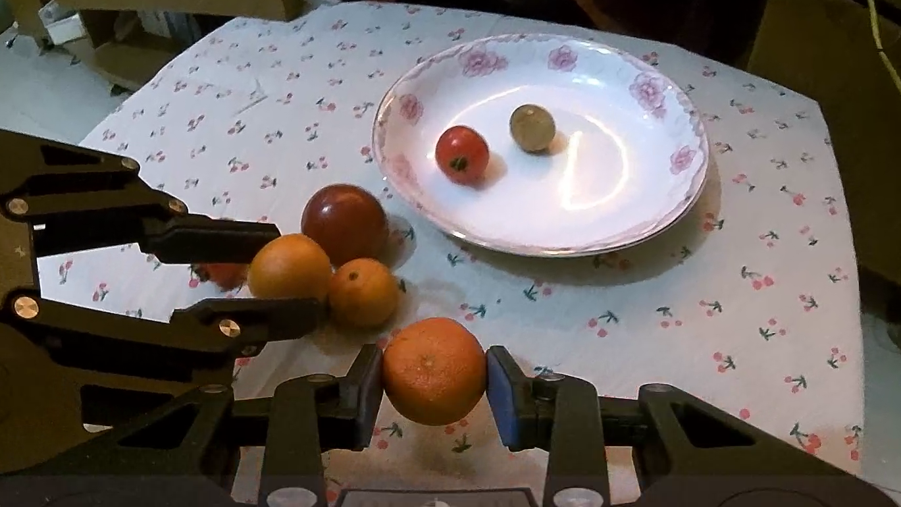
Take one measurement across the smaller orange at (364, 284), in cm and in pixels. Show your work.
Physical size ≈ 3.2 cm
Opposite edges: (361, 331), (367, 258)
Apparent size = √((367 − 361)² + (331 − 258)²) = 73 px
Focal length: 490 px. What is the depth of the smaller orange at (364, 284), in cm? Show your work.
Distance = focal length × physical size / apparent size = 490 × 3.2 / 73 = 21.5 cm
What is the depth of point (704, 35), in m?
0.383
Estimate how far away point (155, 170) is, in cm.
30.7
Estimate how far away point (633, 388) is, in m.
0.185
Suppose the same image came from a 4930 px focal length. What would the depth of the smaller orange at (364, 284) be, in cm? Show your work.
Distance = focal length × physical size / apparent size = 4930 × 3.2 / 73 = 216.1 cm
